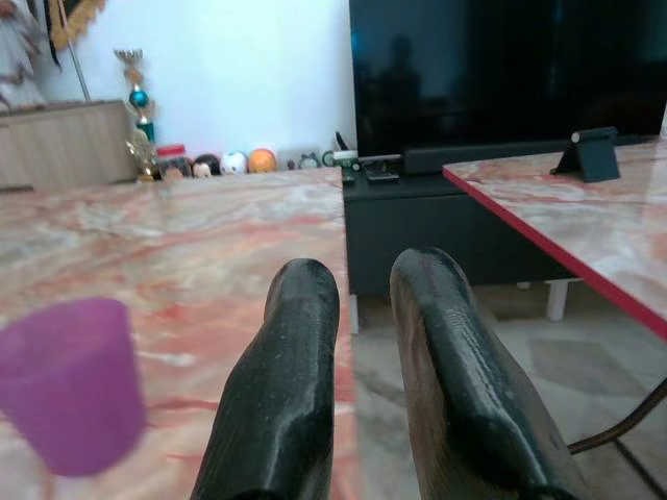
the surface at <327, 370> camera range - 0.07 metres
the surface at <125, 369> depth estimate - 0.23 metres
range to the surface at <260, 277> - 0.44 metres
